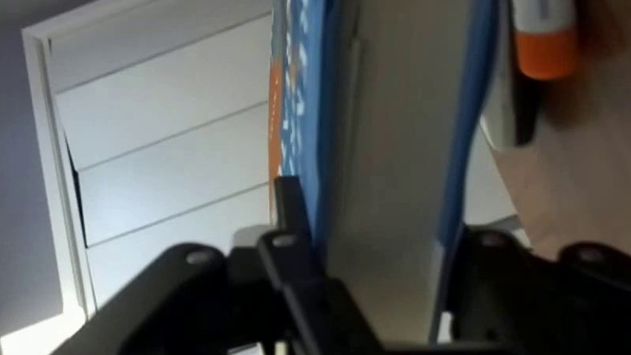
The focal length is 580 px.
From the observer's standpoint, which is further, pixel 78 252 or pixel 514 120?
pixel 78 252

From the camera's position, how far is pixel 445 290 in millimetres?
139

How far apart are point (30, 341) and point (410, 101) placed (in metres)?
2.55

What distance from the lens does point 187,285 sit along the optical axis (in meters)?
0.11

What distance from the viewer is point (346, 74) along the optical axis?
114 mm

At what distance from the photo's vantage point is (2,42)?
3031 mm

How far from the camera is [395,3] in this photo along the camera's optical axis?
10.7 centimetres

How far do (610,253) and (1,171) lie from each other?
9.967 ft

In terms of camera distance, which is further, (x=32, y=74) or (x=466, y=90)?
(x=32, y=74)

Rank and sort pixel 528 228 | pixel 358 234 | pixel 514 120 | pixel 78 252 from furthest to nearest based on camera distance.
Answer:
pixel 78 252
pixel 528 228
pixel 514 120
pixel 358 234

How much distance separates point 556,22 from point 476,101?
0.20m

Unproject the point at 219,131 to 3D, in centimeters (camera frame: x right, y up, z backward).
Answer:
(-47.1, 22.8, -278.1)

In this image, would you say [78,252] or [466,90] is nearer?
[466,90]

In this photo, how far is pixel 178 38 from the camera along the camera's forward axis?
3.01m

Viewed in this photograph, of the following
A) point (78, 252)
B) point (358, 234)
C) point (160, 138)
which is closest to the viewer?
point (358, 234)

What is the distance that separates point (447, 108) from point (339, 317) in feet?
0.16

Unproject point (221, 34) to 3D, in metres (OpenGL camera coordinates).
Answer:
(-0.498, 0.762, -2.997)

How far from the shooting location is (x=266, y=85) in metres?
2.85

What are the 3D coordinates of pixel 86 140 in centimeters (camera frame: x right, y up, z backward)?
(-116.1, 18.6, -281.3)

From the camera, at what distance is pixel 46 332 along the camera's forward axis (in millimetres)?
2290

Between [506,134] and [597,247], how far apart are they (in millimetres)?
250

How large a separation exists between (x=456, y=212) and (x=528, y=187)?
0.38m

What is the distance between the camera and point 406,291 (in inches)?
5.43
